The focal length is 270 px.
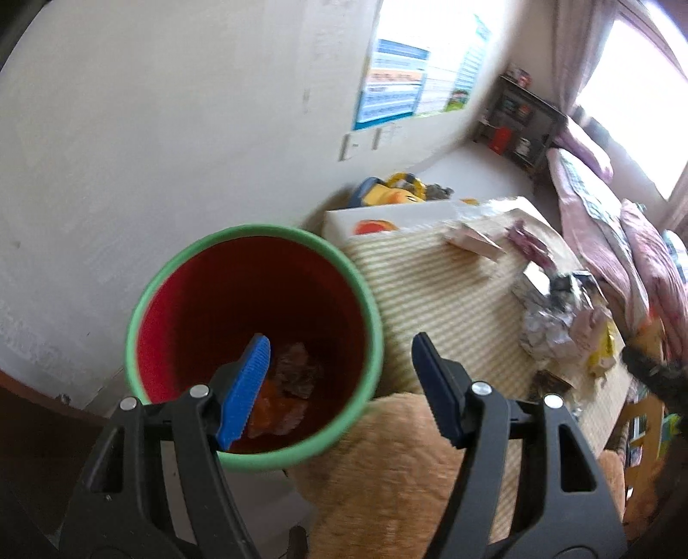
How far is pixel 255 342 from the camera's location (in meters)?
0.10

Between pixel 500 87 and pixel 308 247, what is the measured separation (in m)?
2.75

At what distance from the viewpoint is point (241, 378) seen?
0.08 meters

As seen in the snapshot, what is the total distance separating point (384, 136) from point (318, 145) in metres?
0.34

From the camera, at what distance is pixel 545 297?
11.29 inches

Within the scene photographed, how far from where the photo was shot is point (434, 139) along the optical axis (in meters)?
1.27

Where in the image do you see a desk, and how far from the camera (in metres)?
(431, 292), 0.306 metres

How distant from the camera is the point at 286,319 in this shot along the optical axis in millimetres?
354

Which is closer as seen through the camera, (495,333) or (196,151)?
(495,333)

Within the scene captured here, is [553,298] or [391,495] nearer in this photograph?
[391,495]

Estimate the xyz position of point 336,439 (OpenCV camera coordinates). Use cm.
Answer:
(-0.4, 12.0, 16.1)

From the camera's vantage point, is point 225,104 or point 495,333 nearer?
point 495,333

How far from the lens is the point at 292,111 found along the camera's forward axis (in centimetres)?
46.5

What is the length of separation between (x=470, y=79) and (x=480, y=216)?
130.9 cm

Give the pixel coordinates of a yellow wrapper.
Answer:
(605, 353)

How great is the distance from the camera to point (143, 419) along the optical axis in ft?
0.18

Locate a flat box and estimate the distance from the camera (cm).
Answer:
(473, 241), 32.5 cm

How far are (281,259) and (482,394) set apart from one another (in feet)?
0.87

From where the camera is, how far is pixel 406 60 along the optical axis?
0.60 meters

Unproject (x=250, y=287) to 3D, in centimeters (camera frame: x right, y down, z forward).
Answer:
(-11.9, 2.2, 33.2)
